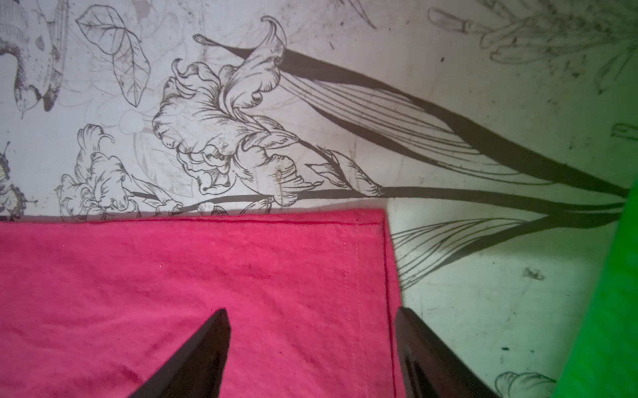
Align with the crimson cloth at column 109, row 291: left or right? left
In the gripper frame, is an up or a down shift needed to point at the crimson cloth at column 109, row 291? down
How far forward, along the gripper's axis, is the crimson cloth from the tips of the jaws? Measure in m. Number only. 0.064
